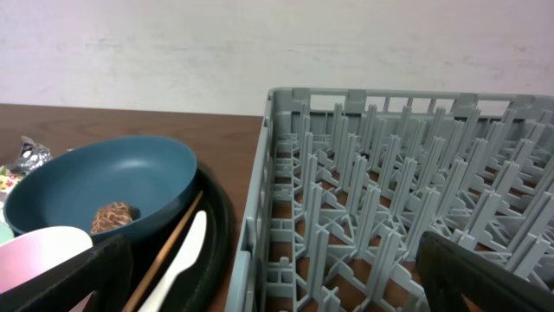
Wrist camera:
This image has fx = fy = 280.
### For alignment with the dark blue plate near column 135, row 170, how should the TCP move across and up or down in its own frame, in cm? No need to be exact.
Left 21 cm, down 12 cm.

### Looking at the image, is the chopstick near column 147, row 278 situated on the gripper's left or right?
Left.

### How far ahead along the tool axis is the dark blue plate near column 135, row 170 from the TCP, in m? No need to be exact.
~0.29 m.

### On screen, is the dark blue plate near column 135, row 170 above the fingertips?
Yes.

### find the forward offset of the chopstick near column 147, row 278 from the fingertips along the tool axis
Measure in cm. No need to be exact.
~12 cm.

